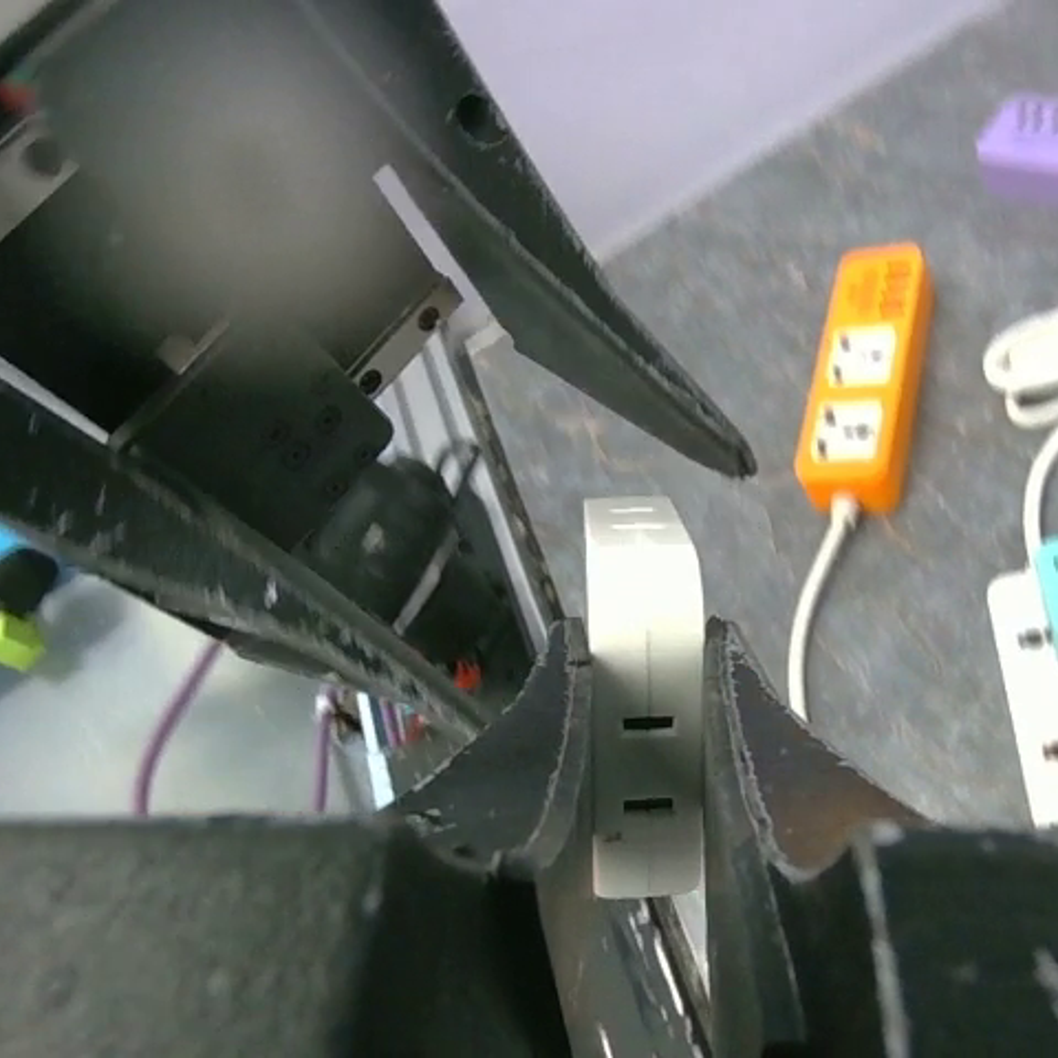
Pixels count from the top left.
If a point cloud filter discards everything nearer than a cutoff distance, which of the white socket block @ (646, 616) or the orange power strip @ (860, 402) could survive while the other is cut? the orange power strip
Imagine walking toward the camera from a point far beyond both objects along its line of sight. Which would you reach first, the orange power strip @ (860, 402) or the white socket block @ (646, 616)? the orange power strip
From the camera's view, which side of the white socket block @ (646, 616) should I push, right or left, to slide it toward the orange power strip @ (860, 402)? left
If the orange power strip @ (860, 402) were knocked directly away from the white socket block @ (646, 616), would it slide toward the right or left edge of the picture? right
